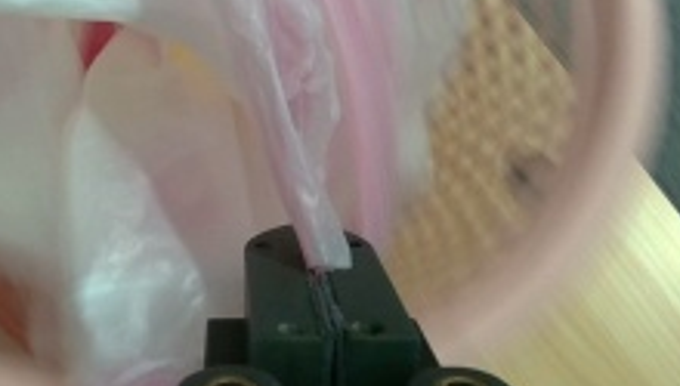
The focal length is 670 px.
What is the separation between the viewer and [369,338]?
0.263ft

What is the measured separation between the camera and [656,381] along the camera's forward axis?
1.504 feet

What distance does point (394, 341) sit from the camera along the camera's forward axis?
0.080 m

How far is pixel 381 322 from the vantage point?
0.276 ft

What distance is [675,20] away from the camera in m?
1.564

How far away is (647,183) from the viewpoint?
0.524m

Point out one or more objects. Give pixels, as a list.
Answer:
- bag (316, 223)

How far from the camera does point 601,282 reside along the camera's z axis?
0.478 metres

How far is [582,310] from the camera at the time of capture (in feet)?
1.523
